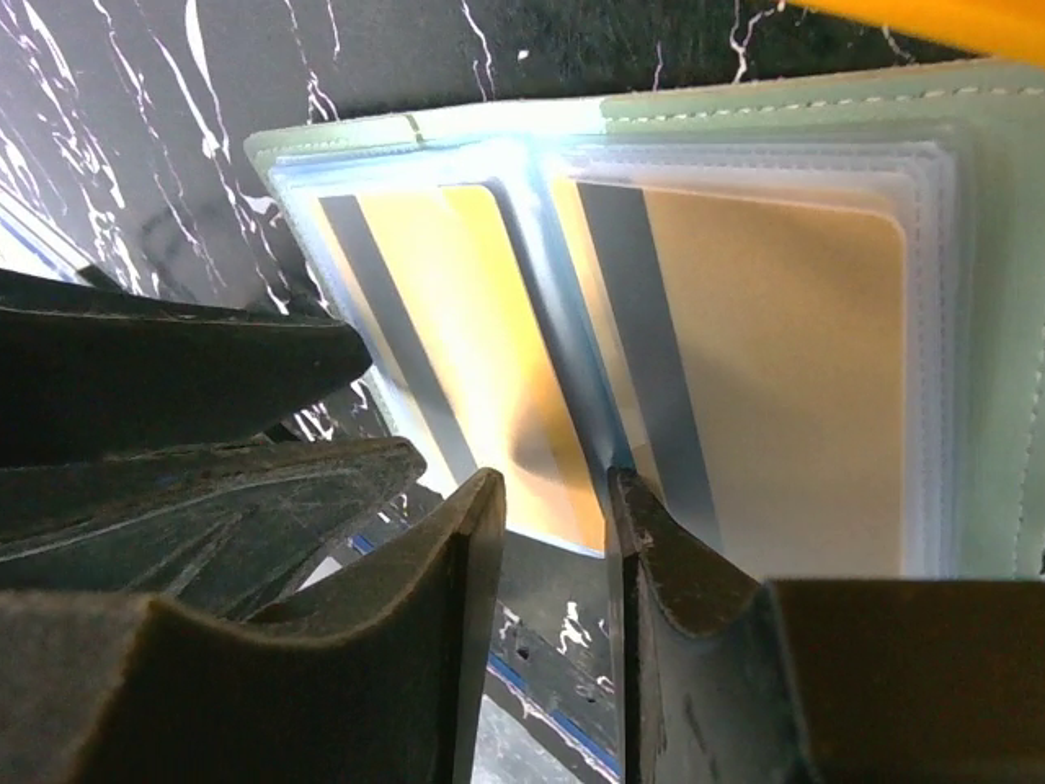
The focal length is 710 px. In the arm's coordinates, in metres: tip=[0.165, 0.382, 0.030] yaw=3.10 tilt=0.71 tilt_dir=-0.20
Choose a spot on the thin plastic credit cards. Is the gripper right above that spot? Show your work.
Thin plastic credit cards: pixel (776, 376)
Going straight down, the gripper lands at: (574, 461)
Error right in the picture ~ 0.038 m
Error up in the picture ~ 0.047 m
Picture right, in the arm's axes = (cos(yaw), sin(yaw)) = (cos(3.10), sin(3.10)) = (-0.999, 0.042)
Picture up, in the arm's axes = (-sin(yaw), cos(yaw)) = (-0.042, -0.999)
Move = error right * picture right + error up * picture up = 0.038 * (-0.999, 0.042) + 0.047 * (-0.042, -0.999) = (-0.040, -0.045) m
New position = tip + move = (0.165, 0.382) + (-0.040, -0.045) = (0.125, 0.337) m
Length of the move = sqrt((-0.040)**2 + (-0.045)**2) = 0.060 m
Lined up (within 0.02 m)? 0.060 >= 0.02, so no
